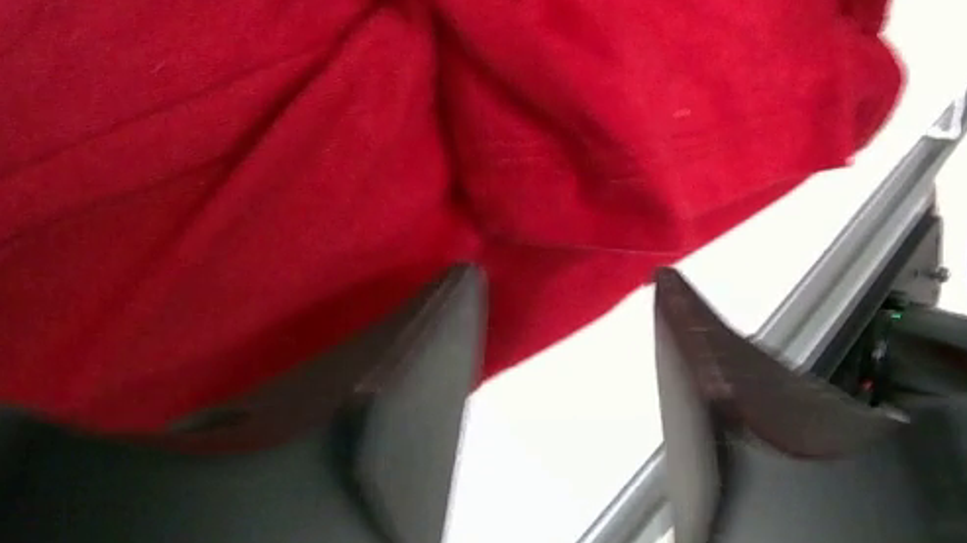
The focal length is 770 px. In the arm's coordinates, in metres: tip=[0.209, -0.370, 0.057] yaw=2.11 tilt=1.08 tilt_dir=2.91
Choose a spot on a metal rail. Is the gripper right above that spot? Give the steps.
Metal rail: at (618, 540)
Spot straight below the gripper: (441, 252)
Gap right in the image ≈ 0.080 m
Gap up in the image ≈ -0.123 m
Image right, in the arm's axes = (cos(yaw), sin(yaw)) = (cos(2.11), sin(2.11)) = (-0.513, 0.858)
Image up, in the arm's axes = (-sin(yaw), cos(yaw)) = (-0.858, -0.513)
Move = gap right × image right + gap up × image up = 0.080 × (-0.513, 0.858) + (-0.123) × (-0.858, -0.513) = (0.064, 0.132) m
Goal = tip + move = (0.209, -0.370) + (0.064, 0.132) = (0.273, -0.238) m
Distance to move = √(0.064² + 0.132²) = 0.147 m
Lined up (within 0.02 m)? 0.147 ≥ 0.02, so no
